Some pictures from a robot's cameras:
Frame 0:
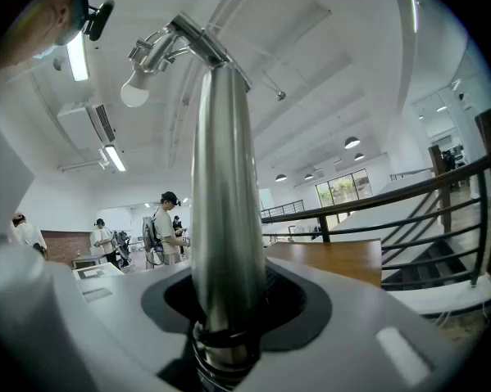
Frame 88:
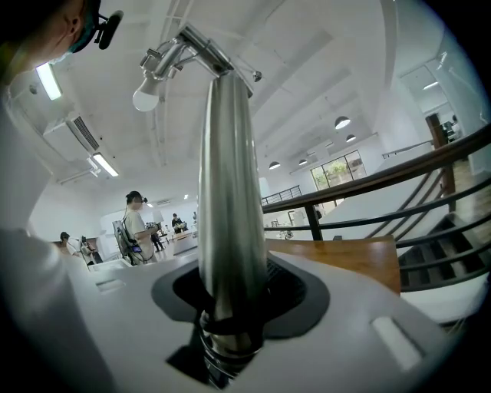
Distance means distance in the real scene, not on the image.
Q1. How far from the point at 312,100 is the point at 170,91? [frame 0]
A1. 3.44 m

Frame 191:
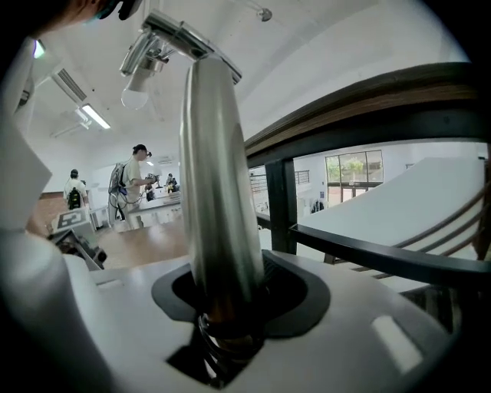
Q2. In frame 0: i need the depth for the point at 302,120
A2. 3.47 m

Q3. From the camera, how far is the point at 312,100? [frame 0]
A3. 2.70 m

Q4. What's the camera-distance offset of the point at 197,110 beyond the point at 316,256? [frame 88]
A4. 1.95 m

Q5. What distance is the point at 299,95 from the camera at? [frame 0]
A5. 2.59 m

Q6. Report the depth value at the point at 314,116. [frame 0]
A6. 3.32 m

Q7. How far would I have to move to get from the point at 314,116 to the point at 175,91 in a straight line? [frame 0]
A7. 3.91 m

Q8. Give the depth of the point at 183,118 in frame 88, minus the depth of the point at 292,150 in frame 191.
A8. 2.28 m

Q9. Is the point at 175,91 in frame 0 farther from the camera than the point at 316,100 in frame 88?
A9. no

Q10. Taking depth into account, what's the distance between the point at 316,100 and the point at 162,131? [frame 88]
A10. 4.60 m

